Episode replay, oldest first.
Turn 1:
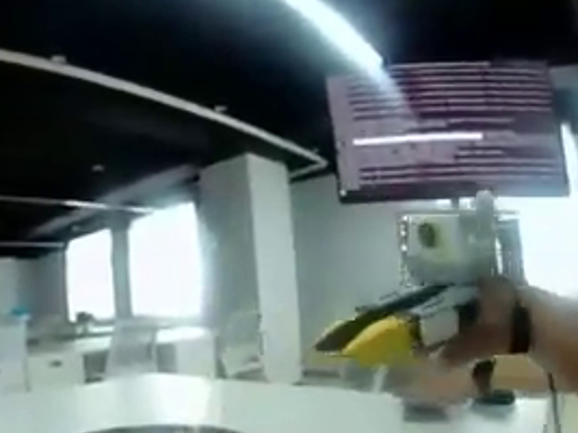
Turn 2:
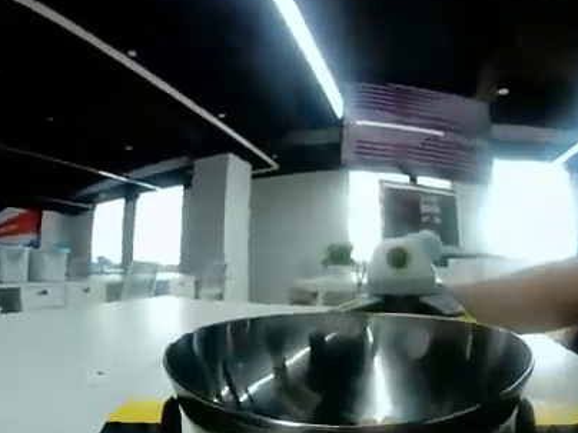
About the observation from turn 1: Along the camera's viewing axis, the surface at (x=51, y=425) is 2.4 ft out.
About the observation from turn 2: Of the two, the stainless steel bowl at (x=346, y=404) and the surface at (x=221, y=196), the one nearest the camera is the stainless steel bowl at (x=346, y=404).
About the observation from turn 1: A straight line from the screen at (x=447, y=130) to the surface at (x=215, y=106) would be 10.6 ft long.
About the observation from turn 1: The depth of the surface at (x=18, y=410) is 2.8 ft.
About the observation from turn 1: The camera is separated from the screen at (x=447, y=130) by 3.5 ft.
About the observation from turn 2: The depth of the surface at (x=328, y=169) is 16.7 ft.
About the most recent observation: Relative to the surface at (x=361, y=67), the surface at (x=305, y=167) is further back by 8.3 ft.
